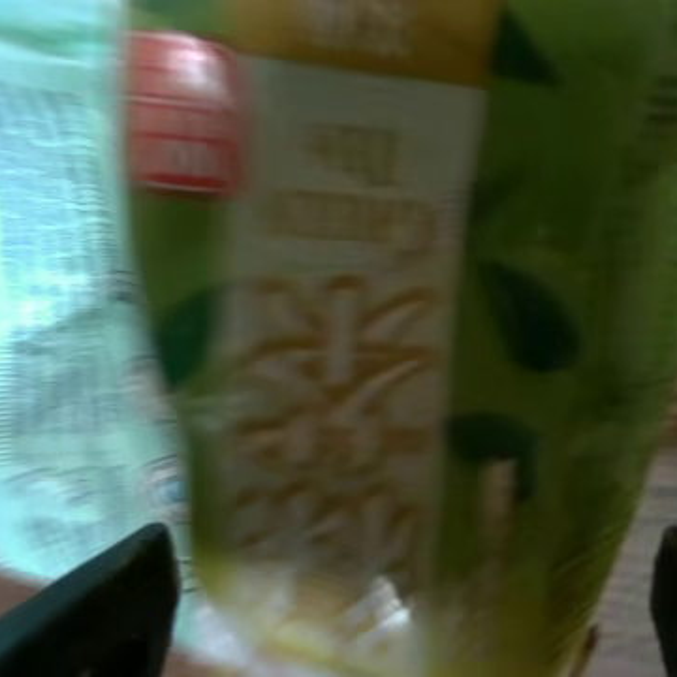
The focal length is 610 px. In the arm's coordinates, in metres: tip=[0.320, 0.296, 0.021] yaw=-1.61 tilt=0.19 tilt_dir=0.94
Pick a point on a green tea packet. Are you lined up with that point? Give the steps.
Green tea packet: at (431, 219)
Going straight down, the gripper lands at: (410, 559)
Error right in the image ≈ 0.003 m
Error up in the image ≈ 0.052 m
Image right, in the arm's axes = (cos(yaw), sin(yaw)) = (cos(-1.61), sin(-1.61)) = (-0.039, -0.999)
Image up, in the arm's axes = (-sin(yaw), cos(yaw)) = (0.999, -0.039)
Move = error right × image right + error up × image up = 0.003 × (-0.039, -0.999) + 0.052 × (0.999, -0.039) = (0.052, -0.005) m
New position = tip + move = (0.320, 0.296) + (0.052, -0.005) = (0.372, 0.291) m
Distance to move = √(0.052² + (-0.005)²) = 0.052 m
Lined up (within 0.02 m)? 0.052 ≥ 0.02, so no
